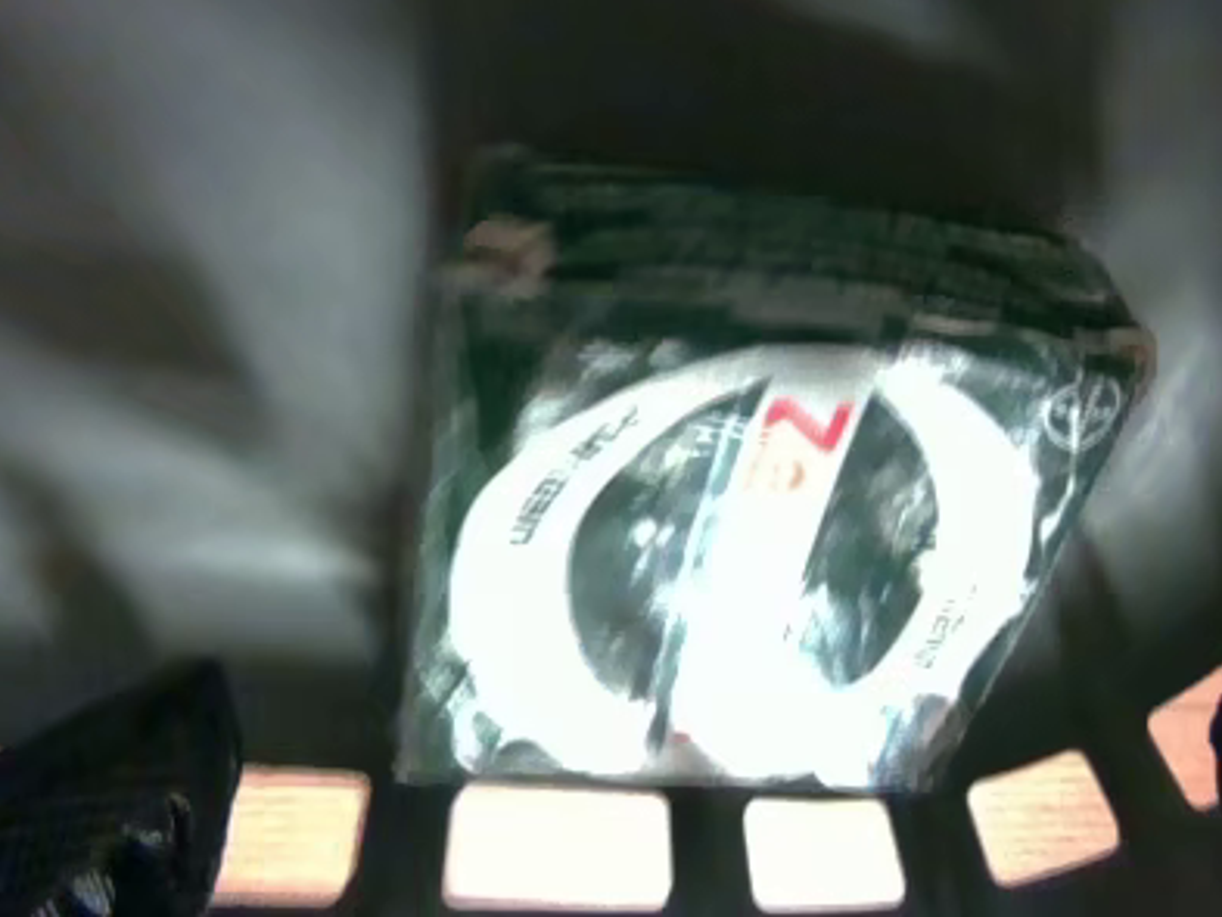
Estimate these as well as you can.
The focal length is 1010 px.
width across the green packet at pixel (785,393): 5.9 cm
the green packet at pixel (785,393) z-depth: 8.6 cm
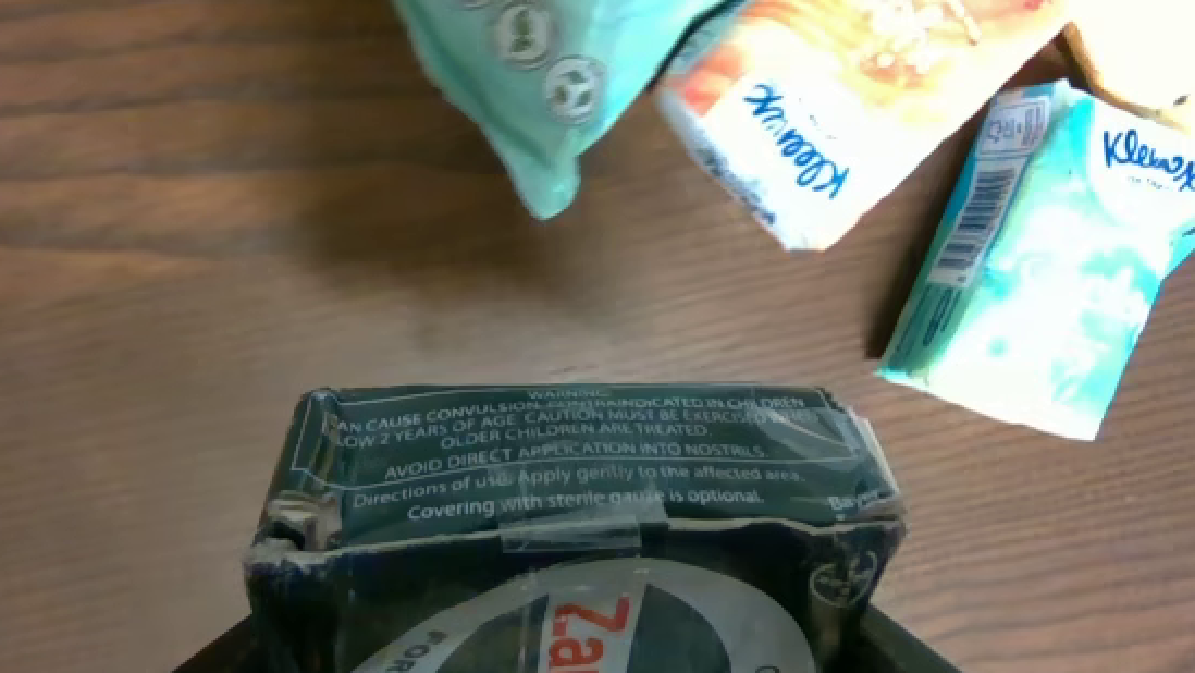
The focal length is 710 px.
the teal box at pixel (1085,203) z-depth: 15.1 cm
